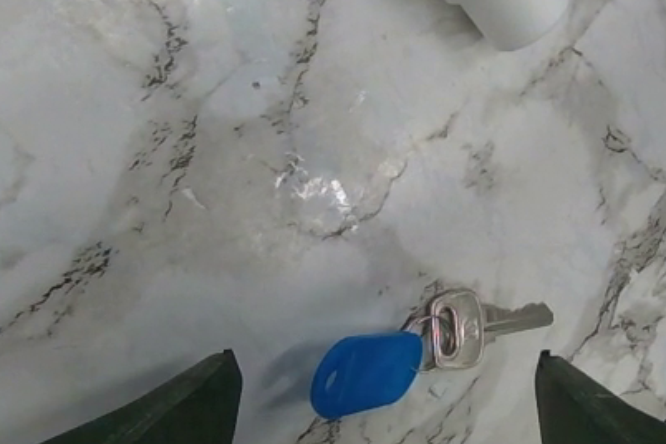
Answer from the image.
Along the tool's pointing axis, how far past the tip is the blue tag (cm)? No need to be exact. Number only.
1

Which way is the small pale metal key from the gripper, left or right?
right

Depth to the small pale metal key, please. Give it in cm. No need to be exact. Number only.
20

